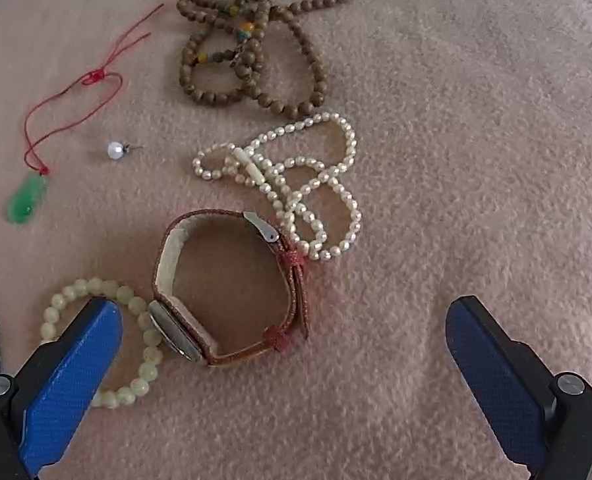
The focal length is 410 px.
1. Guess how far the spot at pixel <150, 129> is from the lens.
183 mm.
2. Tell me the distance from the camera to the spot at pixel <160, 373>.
150 mm.
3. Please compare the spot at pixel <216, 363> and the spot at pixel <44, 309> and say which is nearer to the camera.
The spot at pixel <216, 363>.
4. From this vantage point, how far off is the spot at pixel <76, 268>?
166 mm.
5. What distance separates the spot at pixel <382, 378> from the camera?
140 mm.
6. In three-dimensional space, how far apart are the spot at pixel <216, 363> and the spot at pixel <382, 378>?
59 mm.
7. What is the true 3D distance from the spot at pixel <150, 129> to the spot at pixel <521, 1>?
223 mm.
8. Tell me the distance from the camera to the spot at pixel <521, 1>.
182 mm.
